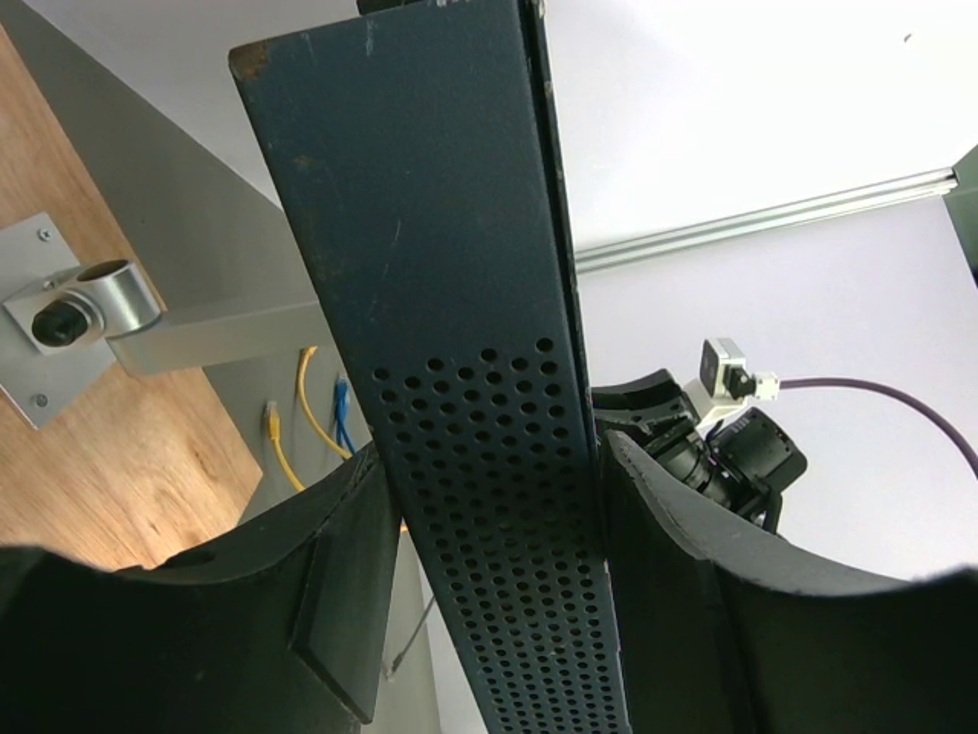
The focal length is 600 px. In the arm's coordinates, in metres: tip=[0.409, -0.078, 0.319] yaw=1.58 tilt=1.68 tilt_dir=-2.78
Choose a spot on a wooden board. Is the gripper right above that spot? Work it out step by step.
Wooden board: at (141, 473)
Going straight down, the gripper lands: left of the image
Offset right in the image: about 0.086 m
Offset up in the image: about 0.193 m
Image right, in the arm's axes = (cos(yaw), sin(yaw)) = (cos(1.58), sin(1.58)) = (-0.009, 1.000)
Image up, in the arm's axes = (-sin(yaw), cos(yaw)) = (-1.000, -0.009)
Move = offset right * image right + offset up * image up = 0.086 * (-0.009, 1.000) + 0.193 * (-1.000, -0.009) = (-0.194, 0.084) m
Goal = tip + move = (0.409, -0.078) + (-0.194, 0.084) = (0.215, 0.006) m
Length of the move = sqrt((-0.194)^2 + 0.084^2) = 0.211 m
Lined up (within 0.02 m)? 0.211 >= 0.02, so no
